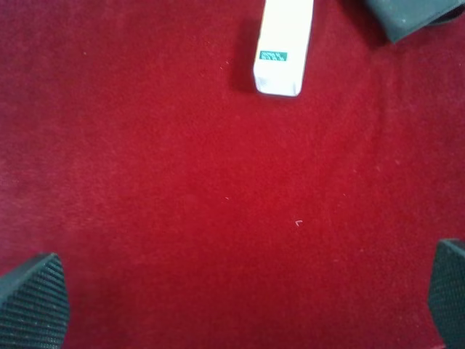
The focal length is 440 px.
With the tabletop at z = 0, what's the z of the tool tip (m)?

0.255 m.

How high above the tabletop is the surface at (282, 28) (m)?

0.042 m.

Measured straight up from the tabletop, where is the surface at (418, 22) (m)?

0.034 m.

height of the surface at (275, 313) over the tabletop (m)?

0.000 m.

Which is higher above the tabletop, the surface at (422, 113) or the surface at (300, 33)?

The surface at (300, 33).

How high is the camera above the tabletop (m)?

0.378 m.

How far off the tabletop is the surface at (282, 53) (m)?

0.041 m.

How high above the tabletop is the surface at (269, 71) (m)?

0.038 m.

